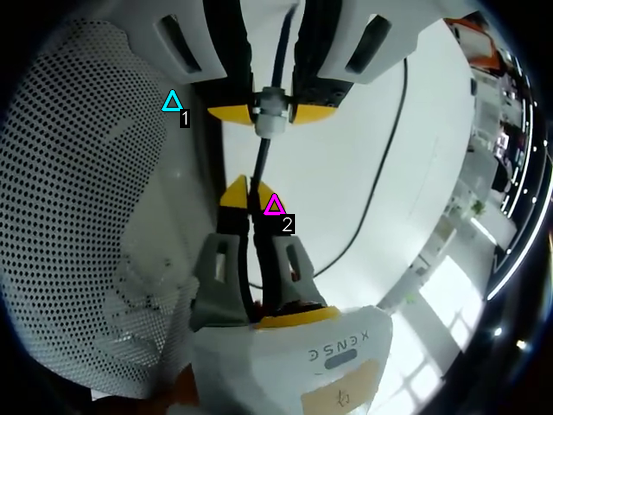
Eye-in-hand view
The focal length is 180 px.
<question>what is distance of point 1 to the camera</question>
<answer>151 mm.</answer>
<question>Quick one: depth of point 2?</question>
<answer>139 mm.</answer>
